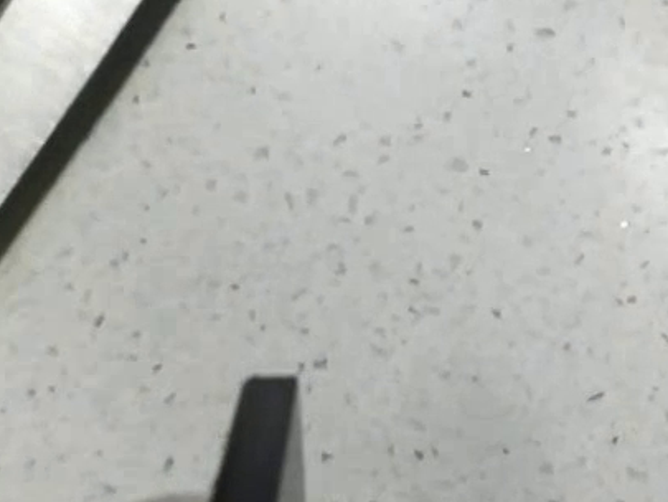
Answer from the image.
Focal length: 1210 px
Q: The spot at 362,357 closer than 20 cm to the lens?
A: no
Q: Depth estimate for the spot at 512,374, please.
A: The range from the camera to the spot at 512,374 is 28.4 cm.
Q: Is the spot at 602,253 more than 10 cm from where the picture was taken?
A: yes
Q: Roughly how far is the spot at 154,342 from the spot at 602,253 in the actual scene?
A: Measured in 3D, the distance from the spot at 154,342 to the spot at 602,253 is 10.8 cm.
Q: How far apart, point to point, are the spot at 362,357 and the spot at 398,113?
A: The direct distance between the spot at 362,357 and the spot at 398,113 works out to 5.9 cm.
